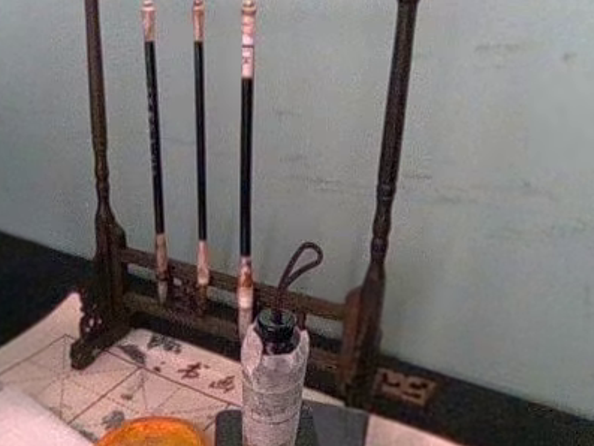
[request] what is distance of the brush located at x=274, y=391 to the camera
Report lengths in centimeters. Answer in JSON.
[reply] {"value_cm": 12.2}
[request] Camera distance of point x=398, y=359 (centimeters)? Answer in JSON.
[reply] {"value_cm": 57.3}
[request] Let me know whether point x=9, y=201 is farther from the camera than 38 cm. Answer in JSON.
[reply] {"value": true}
